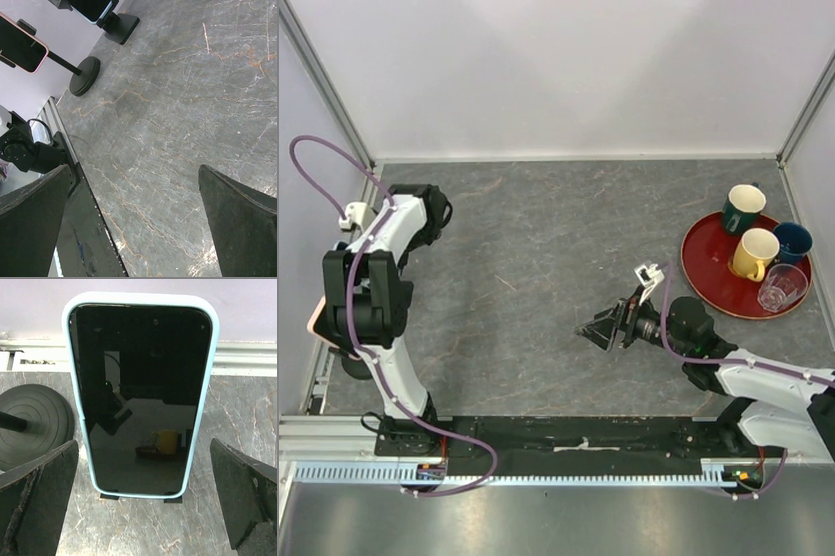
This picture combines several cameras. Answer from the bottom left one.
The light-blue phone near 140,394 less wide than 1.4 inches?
no
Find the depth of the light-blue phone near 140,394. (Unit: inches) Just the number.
5.1
